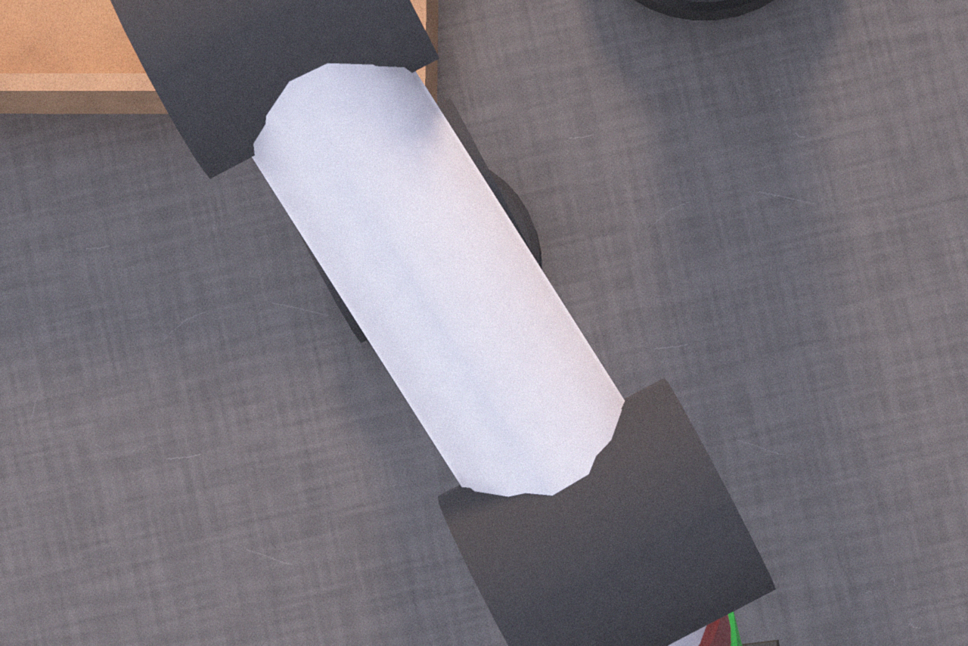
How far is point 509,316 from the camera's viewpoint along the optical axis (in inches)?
44.54

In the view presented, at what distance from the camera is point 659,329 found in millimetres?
1733

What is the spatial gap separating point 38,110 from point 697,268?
36.4 centimetres

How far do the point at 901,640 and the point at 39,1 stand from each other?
22.68 inches

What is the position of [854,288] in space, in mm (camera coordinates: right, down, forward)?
(196, -18, 1728)

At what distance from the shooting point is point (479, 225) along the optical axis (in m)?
1.14

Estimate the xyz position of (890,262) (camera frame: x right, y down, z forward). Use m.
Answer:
(0.216, -0.032, 1.728)

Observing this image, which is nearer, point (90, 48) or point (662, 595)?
point (662, 595)

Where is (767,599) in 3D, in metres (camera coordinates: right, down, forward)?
(0.149, 0.146, 1.715)

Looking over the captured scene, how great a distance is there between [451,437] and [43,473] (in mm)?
647

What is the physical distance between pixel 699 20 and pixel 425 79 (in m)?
0.16

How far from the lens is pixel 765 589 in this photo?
45.28 inches

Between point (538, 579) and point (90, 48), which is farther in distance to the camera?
point (90, 48)

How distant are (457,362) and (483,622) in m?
0.61

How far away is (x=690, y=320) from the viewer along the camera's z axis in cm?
173.2

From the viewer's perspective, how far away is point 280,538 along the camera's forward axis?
68.33 inches

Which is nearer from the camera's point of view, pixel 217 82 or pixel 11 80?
pixel 217 82

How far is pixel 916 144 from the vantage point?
1733 millimetres

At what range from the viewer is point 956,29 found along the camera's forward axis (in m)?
1.74

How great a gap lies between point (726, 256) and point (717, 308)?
2.8 cm

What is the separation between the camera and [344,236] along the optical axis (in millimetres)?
1133
